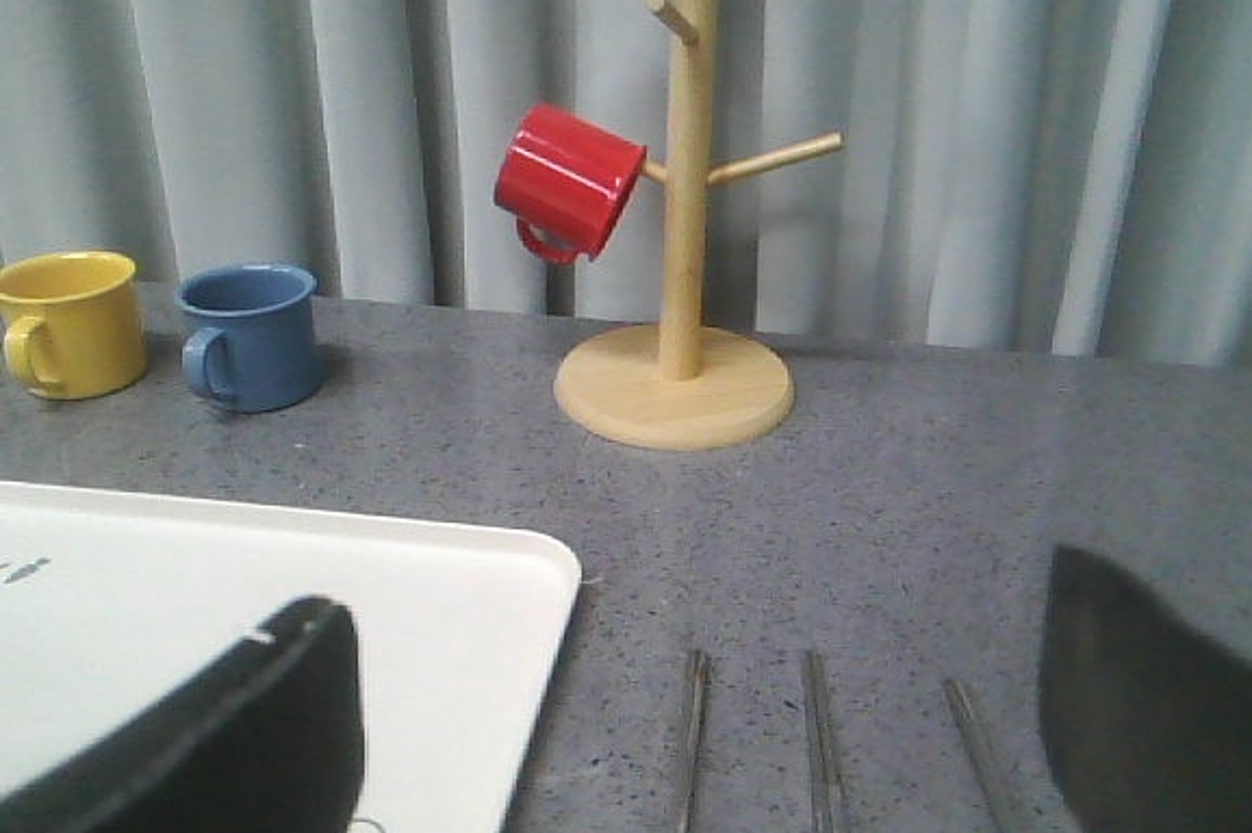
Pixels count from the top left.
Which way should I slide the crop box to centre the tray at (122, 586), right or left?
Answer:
left
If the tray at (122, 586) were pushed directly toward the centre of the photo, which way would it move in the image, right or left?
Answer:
right
